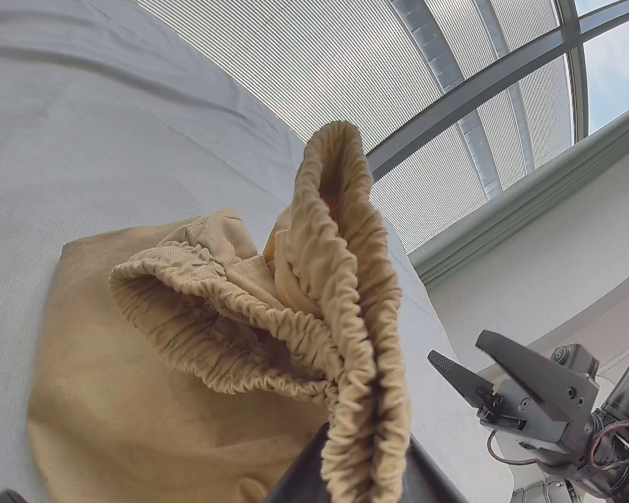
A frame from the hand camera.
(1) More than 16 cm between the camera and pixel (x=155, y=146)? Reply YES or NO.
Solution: YES
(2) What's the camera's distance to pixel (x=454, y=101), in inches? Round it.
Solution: 43
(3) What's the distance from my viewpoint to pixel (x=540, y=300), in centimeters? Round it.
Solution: 133
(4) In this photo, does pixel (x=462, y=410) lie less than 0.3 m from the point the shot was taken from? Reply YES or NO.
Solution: NO
